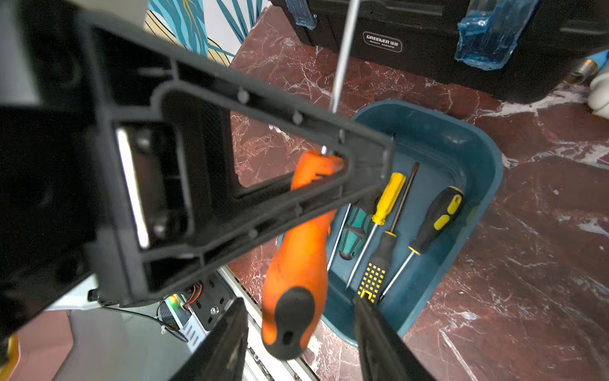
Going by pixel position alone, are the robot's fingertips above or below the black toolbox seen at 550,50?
The robot's fingertips appear below the black toolbox seen at 550,50 in the photo.

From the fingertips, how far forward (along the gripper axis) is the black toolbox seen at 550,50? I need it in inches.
I'd say 6.0in.

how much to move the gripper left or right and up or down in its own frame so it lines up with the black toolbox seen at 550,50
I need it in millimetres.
Go 214mm to the right and 104mm up.

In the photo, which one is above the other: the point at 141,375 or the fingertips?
The fingertips appear above the point at 141,375 in the photo.

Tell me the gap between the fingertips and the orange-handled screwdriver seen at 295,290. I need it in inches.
0.8in, roughly.

